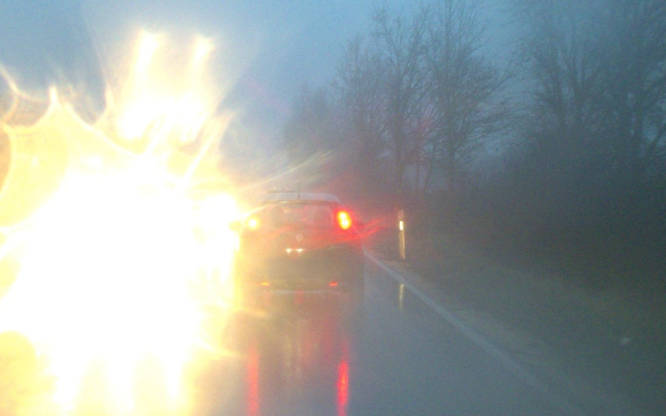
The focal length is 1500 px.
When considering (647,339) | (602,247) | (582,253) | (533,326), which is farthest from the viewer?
(582,253)

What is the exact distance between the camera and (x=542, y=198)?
32.7 meters

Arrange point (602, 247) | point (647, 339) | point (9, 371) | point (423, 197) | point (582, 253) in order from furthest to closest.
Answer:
1. point (423, 197)
2. point (582, 253)
3. point (602, 247)
4. point (647, 339)
5. point (9, 371)

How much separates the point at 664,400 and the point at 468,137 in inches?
1574

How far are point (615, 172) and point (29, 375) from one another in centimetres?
1707

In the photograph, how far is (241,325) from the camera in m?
18.0

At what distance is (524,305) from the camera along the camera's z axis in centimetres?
1947

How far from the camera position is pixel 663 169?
2252 centimetres

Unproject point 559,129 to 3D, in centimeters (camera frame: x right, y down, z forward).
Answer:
(489, -169, 3262)

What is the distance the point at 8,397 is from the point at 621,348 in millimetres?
6314

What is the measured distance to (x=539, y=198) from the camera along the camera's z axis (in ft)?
106

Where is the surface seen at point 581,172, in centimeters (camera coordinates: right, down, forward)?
(492, -69, 2983)

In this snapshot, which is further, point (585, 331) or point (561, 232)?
point (561, 232)

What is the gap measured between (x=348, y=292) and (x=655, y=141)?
1084 cm

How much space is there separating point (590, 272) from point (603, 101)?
10.1ft

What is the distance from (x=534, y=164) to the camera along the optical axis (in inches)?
1323

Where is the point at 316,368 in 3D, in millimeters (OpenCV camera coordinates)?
(-197, 1927, 18142)

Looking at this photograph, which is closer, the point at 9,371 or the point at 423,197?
the point at 9,371

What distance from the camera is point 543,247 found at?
32565 mm

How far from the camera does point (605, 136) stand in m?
27.1

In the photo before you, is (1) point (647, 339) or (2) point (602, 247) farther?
(2) point (602, 247)

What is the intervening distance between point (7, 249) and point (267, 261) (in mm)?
14833

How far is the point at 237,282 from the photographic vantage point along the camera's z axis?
18138mm
